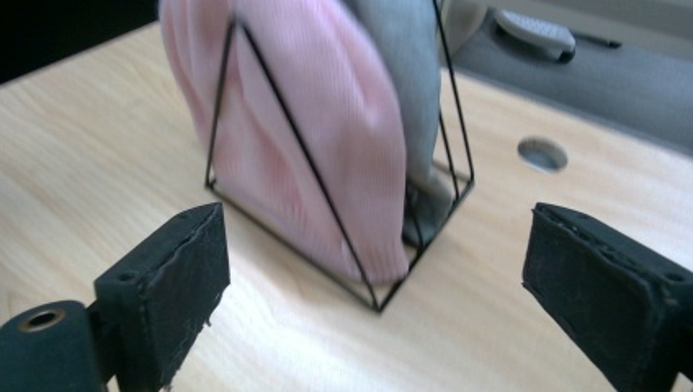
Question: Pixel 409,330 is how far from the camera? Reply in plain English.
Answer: That's 0.244 m.

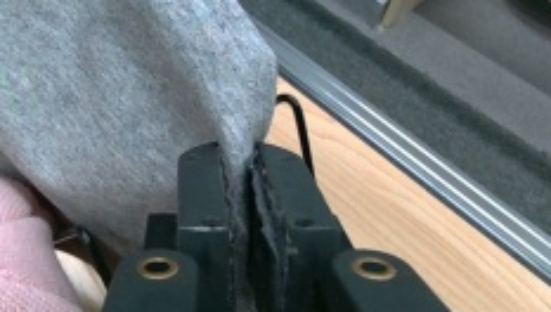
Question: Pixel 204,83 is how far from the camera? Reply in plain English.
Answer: That's 0.109 m.

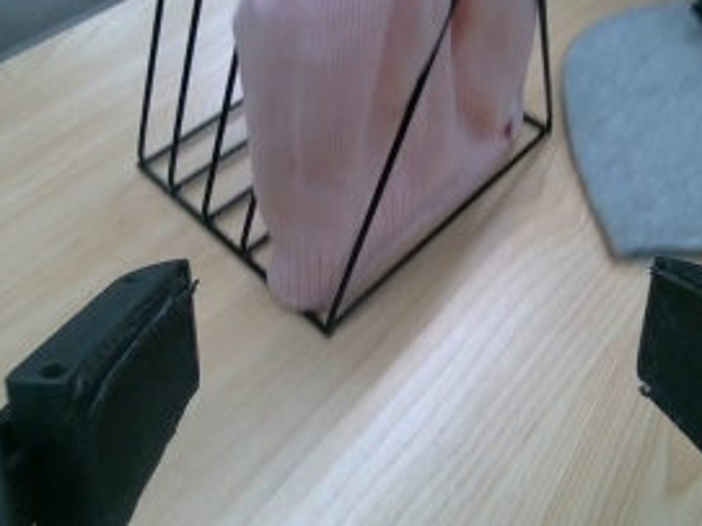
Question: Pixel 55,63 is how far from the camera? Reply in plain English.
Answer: That's 0.390 m.

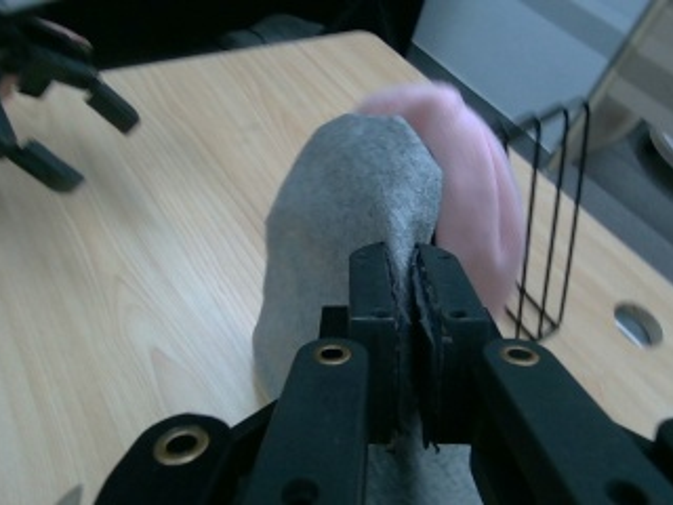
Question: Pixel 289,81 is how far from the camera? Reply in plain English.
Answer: That's 0.584 m.

